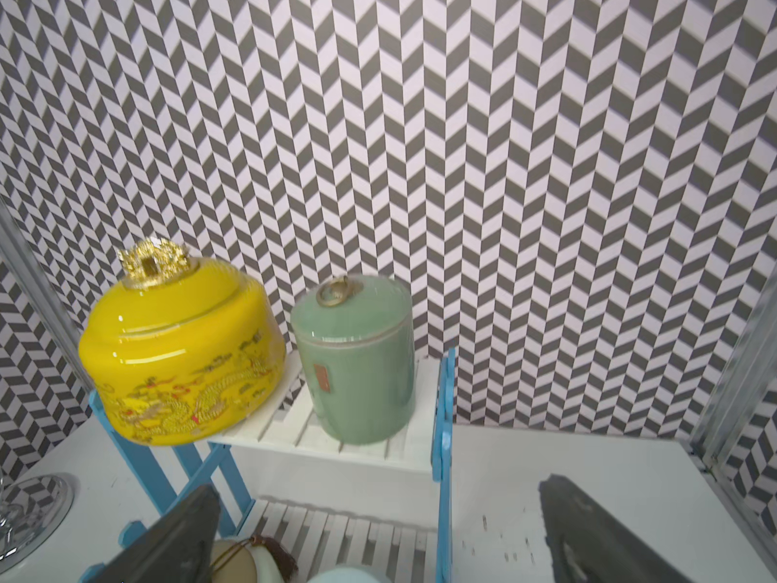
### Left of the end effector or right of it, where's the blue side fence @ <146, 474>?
Left.

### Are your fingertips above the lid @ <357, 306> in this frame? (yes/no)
No.

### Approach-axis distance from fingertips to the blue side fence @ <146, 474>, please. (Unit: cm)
That'd be 16 cm.

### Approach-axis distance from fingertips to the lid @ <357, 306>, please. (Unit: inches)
About 4 in, forward only.

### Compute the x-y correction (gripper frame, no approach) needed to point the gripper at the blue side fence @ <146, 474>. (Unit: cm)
Shift 22 cm left and 21 cm down.

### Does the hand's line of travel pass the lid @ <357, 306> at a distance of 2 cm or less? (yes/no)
yes

